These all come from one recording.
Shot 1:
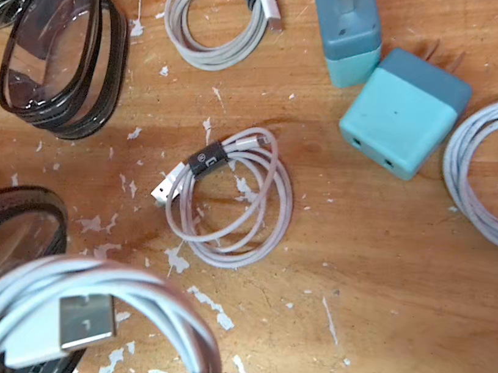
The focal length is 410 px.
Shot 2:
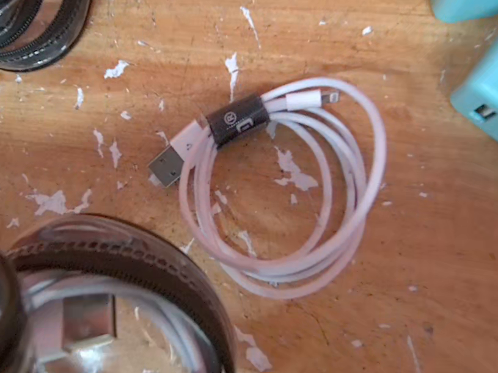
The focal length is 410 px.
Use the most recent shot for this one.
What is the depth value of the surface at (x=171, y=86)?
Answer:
17.2cm
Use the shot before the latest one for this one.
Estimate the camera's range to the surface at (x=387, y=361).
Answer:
20.0cm
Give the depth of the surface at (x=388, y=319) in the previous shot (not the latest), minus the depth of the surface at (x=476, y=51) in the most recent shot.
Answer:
4.6cm
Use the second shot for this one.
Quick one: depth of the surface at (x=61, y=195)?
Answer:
17.4cm
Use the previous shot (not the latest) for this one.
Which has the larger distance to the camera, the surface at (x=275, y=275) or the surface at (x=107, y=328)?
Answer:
The surface at (x=275, y=275)
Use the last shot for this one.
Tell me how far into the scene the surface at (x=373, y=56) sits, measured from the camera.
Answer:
16.2cm
